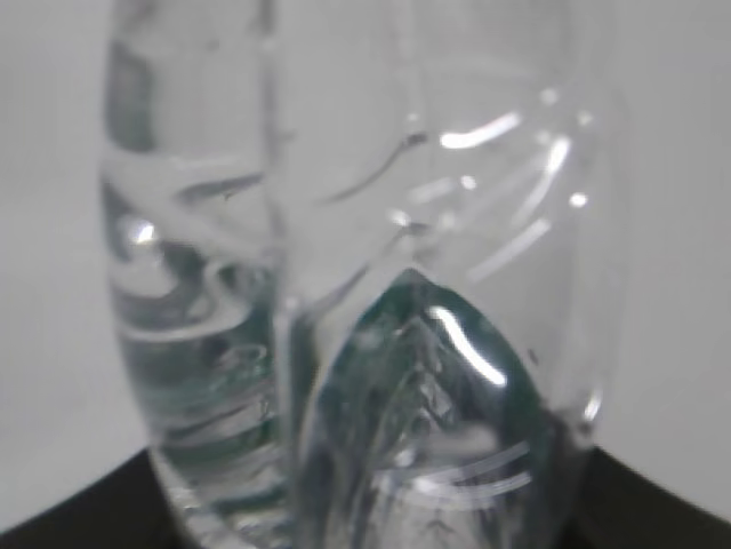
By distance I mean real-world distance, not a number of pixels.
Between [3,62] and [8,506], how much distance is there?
0.192 metres

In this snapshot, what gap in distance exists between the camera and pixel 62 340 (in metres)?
0.277

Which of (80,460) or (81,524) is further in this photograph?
(80,460)

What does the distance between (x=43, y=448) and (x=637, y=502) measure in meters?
0.279

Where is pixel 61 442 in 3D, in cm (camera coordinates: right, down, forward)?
(-15.1, 9.2, 27.7)

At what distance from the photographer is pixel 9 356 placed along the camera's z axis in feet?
0.808

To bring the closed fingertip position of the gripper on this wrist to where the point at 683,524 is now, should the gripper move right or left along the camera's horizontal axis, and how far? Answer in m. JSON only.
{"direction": "right", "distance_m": 0.036}

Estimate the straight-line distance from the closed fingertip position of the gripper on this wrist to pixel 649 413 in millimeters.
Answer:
233

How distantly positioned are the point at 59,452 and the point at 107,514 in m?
0.253

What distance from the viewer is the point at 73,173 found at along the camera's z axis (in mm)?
283

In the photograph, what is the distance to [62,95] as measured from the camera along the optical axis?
0.275 m

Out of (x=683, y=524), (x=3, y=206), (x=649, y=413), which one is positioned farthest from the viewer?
(x=649, y=413)

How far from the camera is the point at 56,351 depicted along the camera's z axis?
0.273 metres

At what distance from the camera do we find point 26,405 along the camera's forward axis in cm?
25.6

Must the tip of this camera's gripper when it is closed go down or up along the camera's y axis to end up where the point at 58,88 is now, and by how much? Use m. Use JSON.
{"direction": "up", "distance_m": 0.105}

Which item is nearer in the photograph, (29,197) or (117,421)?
(29,197)

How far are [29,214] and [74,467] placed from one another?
0.129m

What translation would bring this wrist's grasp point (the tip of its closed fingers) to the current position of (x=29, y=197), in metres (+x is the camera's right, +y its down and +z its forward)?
(-0.153, -0.051, 0.135)

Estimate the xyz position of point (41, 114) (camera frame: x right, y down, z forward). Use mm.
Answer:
(-152, -65, 263)

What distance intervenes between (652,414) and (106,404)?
29.0 cm

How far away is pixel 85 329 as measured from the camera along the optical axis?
0.292m

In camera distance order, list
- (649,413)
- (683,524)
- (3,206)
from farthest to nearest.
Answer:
(649,413)
(3,206)
(683,524)

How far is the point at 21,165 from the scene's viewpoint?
252 mm

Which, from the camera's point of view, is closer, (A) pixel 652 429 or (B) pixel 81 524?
(B) pixel 81 524

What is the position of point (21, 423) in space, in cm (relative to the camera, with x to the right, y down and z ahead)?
(-15.6, 7.6, 25.3)

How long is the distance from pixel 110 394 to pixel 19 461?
6.2 cm

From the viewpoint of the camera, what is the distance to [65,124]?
10.92 inches
